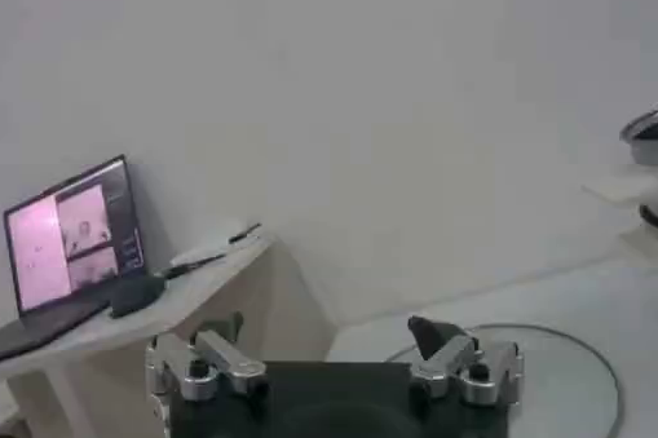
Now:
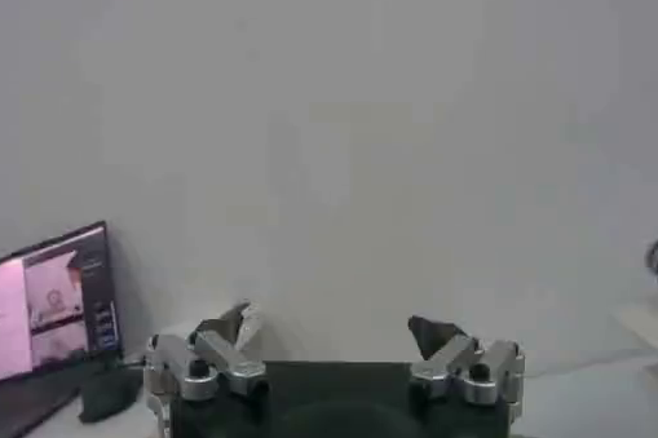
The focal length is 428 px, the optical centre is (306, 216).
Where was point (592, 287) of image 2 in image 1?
[591, 190]
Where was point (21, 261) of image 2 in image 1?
[53, 197]
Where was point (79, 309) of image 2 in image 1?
[107, 237]
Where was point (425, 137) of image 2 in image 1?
[423, 48]
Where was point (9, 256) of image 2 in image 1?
[42, 194]
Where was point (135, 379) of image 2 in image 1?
[157, 285]
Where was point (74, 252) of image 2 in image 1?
[99, 186]
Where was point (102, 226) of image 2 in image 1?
[122, 160]
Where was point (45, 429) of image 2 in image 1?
[82, 326]
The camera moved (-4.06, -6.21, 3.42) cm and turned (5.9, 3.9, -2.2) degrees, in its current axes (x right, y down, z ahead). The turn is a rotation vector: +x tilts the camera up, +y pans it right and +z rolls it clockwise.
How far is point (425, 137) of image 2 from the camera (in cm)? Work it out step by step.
Match in image 1: (423, 48)
Lens distortion: small
With the camera's turn undone = (423, 48) rotated by (-5.9, -3.9, 2.2) degrees = (394, 103)
Parallax in y = 103 - 137 = -34 px
Pixels from centre = 103 - 216 = -113 px
Depth = (focal length * move down - pixels from centre * move ahead) / parallax = (428 * (-6.21) - (-113) * 3.42) / (-34) = (-2657.88 - (-386.46)) / (-34) = -2271.42 / (-34) = 66.8 cm
